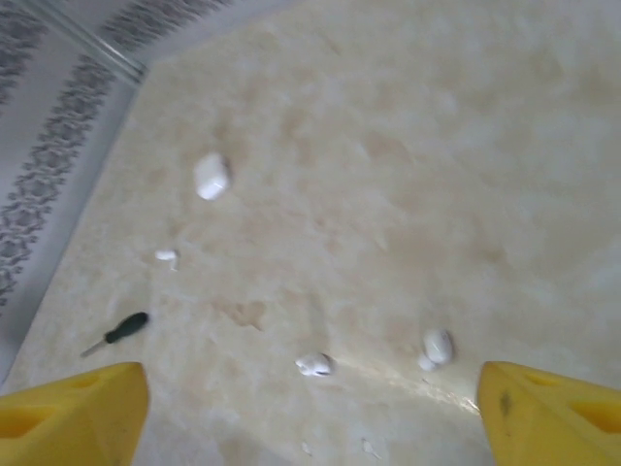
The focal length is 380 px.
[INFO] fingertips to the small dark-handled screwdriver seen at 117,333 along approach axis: 0.298 m
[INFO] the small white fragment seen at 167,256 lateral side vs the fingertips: left
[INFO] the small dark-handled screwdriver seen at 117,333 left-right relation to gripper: left
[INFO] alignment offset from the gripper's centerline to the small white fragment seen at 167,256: 0.174 m left, 0.151 m down
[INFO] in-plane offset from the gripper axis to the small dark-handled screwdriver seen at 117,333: 0.235 m left, 0.235 m down
